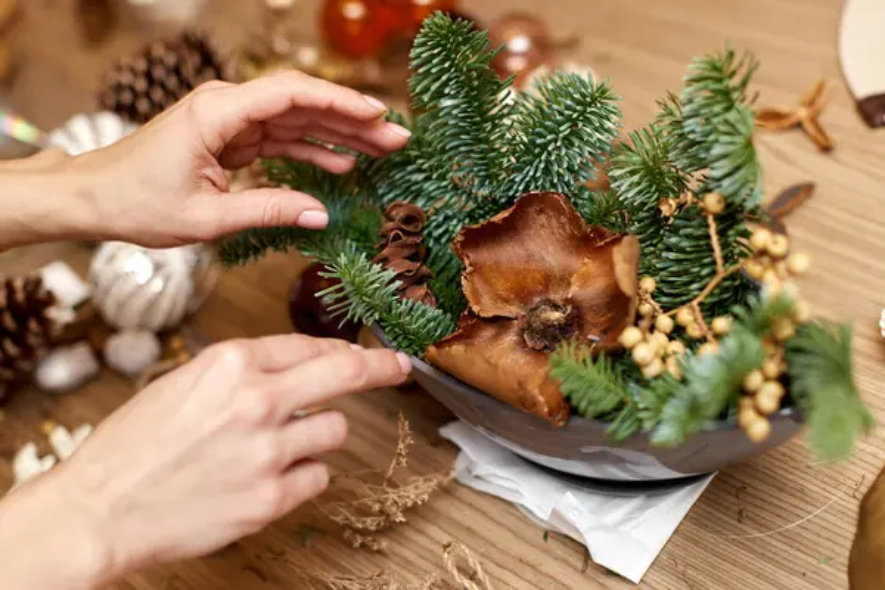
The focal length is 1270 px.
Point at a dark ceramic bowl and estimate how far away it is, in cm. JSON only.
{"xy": [592, 437], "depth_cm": 54.9}
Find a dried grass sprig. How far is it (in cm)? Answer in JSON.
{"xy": [382, 497], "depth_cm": 63.2}
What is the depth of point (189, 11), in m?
0.981
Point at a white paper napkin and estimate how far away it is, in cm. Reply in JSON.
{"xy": [575, 505], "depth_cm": 61.8}
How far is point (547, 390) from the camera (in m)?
0.545
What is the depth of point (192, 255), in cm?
74.2
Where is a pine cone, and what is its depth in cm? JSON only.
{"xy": [164, 75], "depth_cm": 84.5}
